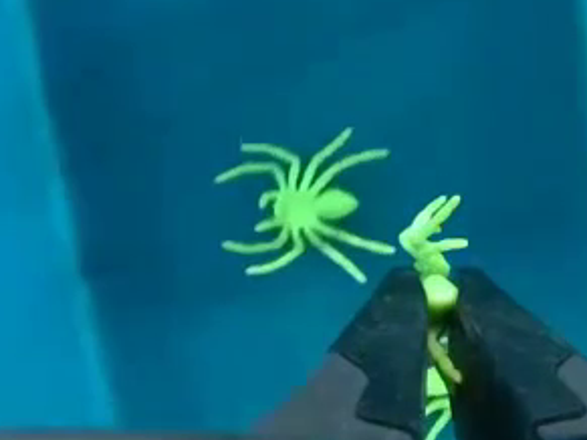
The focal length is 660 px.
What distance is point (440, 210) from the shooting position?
126 mm

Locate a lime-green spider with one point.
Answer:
(430, 257)

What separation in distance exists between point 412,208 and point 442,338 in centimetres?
4.4

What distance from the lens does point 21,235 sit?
13.2 cm

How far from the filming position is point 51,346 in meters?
0.136

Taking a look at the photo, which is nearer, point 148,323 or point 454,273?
point 454,273

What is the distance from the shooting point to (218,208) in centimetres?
13.1

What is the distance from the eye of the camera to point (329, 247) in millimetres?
131

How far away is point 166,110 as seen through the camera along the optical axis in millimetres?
128

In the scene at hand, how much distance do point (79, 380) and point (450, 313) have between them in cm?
8.2

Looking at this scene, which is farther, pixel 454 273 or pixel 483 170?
pixel 483 170

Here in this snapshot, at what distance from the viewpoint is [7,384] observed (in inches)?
5.42

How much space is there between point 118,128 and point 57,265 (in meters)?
0.029

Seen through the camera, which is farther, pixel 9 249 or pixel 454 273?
pixel 9 249

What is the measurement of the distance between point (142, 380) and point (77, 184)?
0.041 m

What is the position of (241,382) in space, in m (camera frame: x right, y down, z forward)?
(-0.010, 0.033, 0.137)

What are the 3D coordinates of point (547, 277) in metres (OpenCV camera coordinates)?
(0.053, 0.012, 0.132)

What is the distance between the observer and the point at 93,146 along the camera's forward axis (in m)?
0.130
